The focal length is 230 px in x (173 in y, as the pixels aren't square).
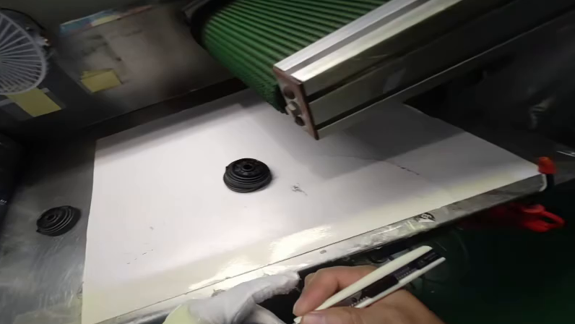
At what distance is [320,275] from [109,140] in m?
0.539

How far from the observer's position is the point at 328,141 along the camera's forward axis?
383mm

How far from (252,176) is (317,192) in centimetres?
9.0

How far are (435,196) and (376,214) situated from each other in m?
0.073

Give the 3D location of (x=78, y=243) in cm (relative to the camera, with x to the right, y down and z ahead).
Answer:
(-29.6, 15.4, 25.2)

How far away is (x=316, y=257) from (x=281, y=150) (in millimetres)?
208

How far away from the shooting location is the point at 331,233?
0.274m

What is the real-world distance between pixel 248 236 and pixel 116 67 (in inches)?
20.45

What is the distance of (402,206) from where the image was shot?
0.300 meters

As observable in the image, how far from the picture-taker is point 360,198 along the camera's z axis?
0.307m

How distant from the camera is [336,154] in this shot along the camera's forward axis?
36.3 centimetres

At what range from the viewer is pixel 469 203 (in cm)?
30.5

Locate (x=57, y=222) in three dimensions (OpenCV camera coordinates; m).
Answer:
(-0.346, 0.121, 0.261)

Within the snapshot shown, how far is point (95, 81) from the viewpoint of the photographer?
41.4 cm

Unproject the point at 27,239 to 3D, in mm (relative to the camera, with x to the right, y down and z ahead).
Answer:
(-403, 160, 254)

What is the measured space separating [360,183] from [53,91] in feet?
2.106

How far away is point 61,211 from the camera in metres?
0.273

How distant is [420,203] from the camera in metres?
0.303
